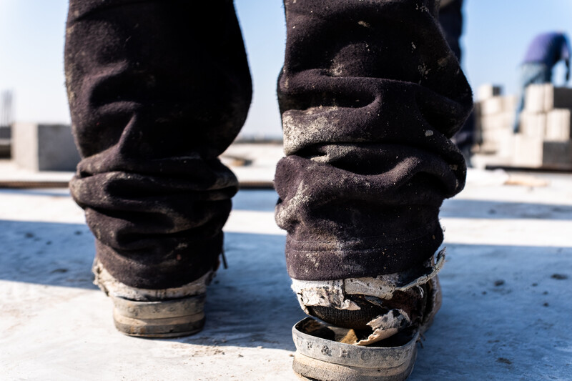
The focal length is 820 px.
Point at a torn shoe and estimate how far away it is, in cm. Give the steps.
Pixel: (364, 324)
Edges: (295, 354), (440, 293)
Apparent size = sqrt((440 - 295)^2 + (354 - 293)^2) = 157 px
Physical size ≈ 10.6 cm
Distance = focal length * physical size / apparent size = 820 * 10.6 / 157 = 55.4 cm
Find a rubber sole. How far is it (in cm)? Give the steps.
Pixel: (357, 358)
Edges: (293, 362), (432, 322)
Apparent size = sqrt((432 - 293)^2 + (362 - 322)^2) = 145 px
Physical size ≈ 9.6 cm
Distance = focal length * physical size / apparent size = 820 * 9.6 / 145 = 54.3 cm
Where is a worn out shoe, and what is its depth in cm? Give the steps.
Pixel: (156, 307)
Edges: (94, 282), (203, 314)
Apparent size = sqrt((203 - 94)^2 + (314 - 282)^2) = 114 px
Physical size ≈ 8.8 cm
Distance = focal length * physical size / apparent size = 820 * 8.8 / 114 = 63.3 cm
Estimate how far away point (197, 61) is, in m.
0.66
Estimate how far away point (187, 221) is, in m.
0.63
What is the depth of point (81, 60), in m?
0.66
